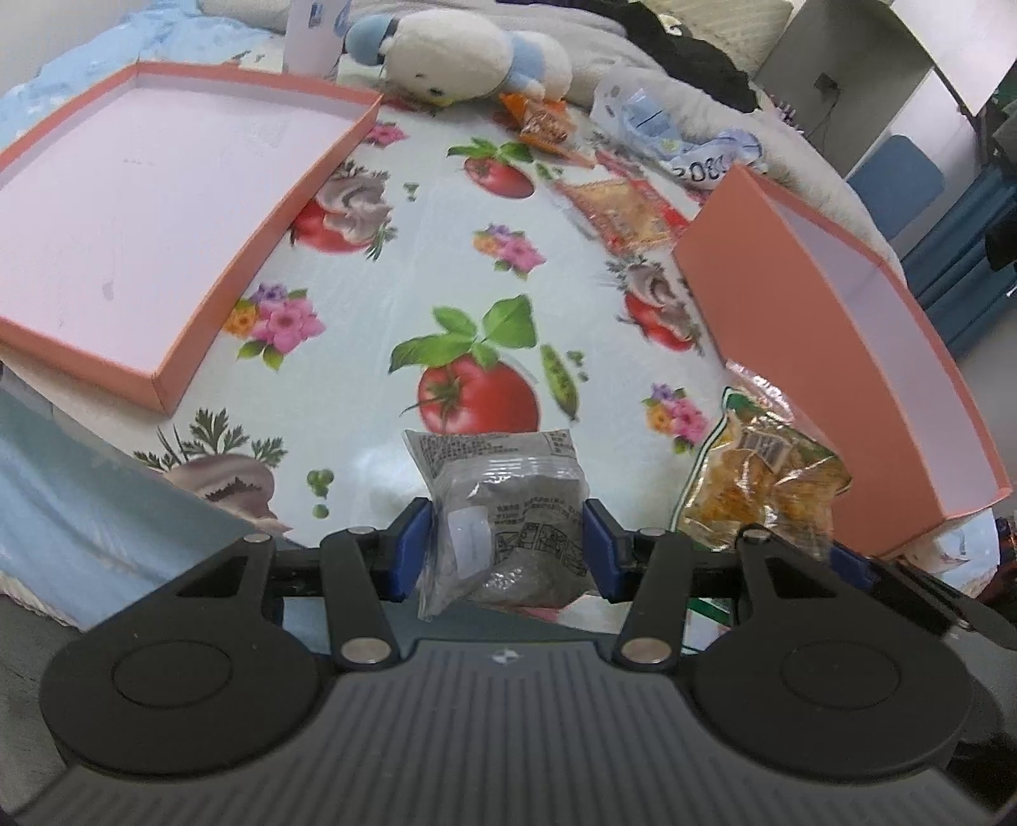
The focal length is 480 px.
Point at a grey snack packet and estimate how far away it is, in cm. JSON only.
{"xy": [508, 508], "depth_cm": 14.1}
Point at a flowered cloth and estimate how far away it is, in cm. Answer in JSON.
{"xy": [395, 267], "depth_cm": 29.2}
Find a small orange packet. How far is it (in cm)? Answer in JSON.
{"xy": [541, 124], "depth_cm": 42.3}
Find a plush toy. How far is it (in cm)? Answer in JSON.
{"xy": [458, 54], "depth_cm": 37.0}
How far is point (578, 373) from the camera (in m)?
0.296
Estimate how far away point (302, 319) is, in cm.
24.4
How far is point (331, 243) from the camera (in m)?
0.285
